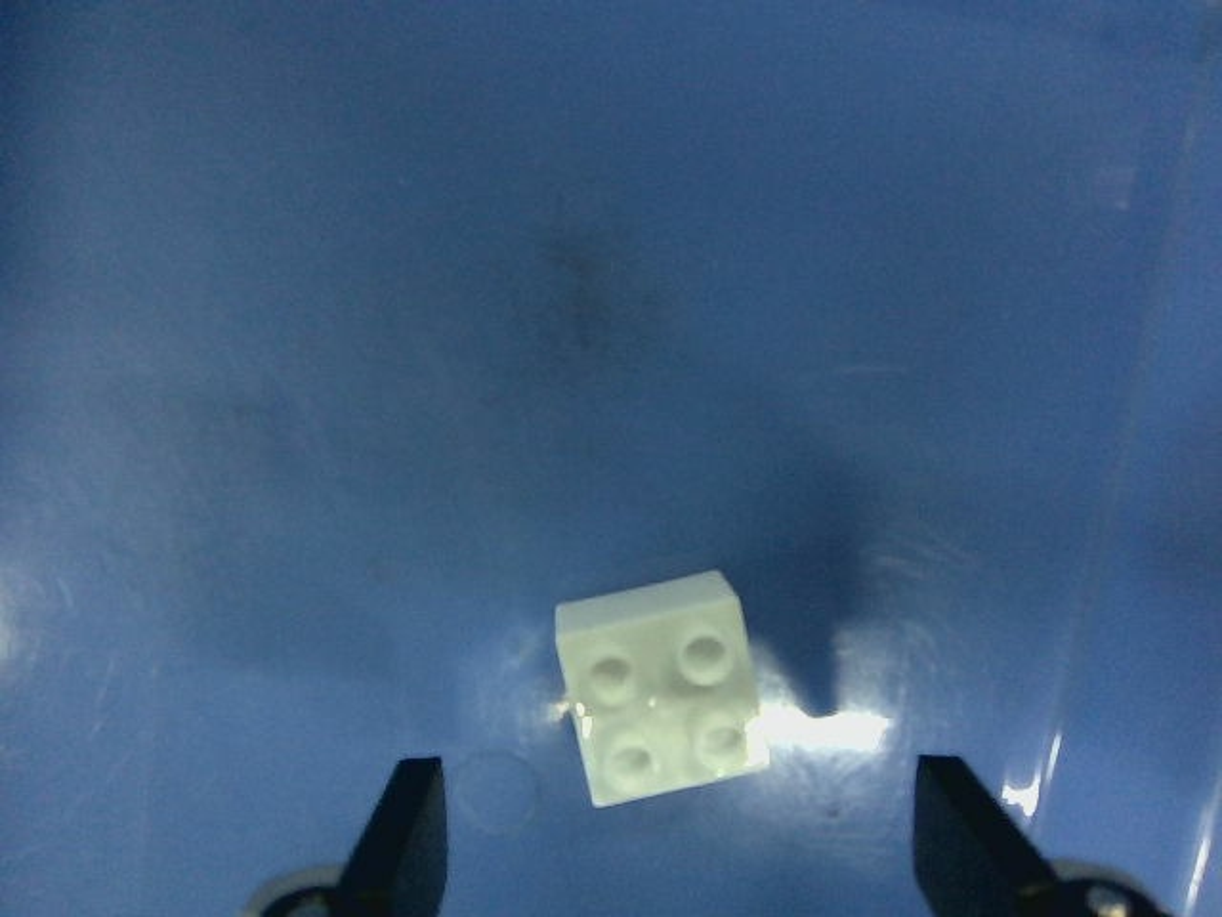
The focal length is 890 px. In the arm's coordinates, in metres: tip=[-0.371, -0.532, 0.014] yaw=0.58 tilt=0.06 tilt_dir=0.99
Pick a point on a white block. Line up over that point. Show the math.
White block: at (665, 688)
Spot straight below the gripper: (684, 779)
Offset right in the picture ≈ -0.004 m
Offset up in the picture ≈ 0.018 m
Picture right, in the arm's axes = (cos(yaw), sin(yaw)) = (cos(0.58), sin(0.58)) = (0.836, 0.548)
Picture up, in the arm's axes = (-sin(yaw), cos(yaw)) = (-0.548, 0.836)
Move = offset right × picture right + offset up × picture up = -0.004 × (0.836, 0.548) + 0.018 × (-0.548, 0.836) = (-0.013, 0.013) m
New position = tip + move = (-0.371, -0.532) + (-0.013, 0.013) = (-0.384, -0.519) m
Distance to move = √((-0.013)² + 0.013²) = 0.018 m
Lined up to begin with (within 0.02 m)? 0.018 < 0.02, so yes
